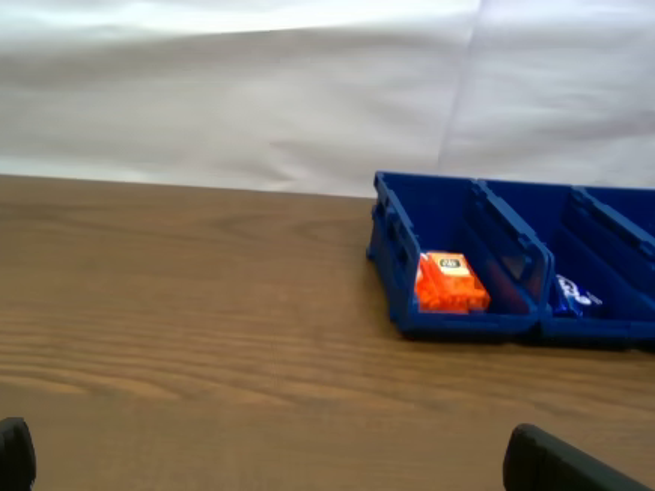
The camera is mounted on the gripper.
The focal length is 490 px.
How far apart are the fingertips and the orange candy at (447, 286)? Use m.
around 0.319 metres
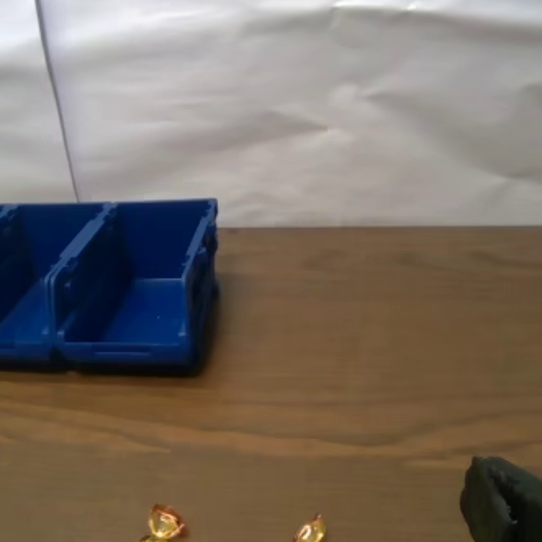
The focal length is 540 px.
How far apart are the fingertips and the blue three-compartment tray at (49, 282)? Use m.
around 0.294 metres
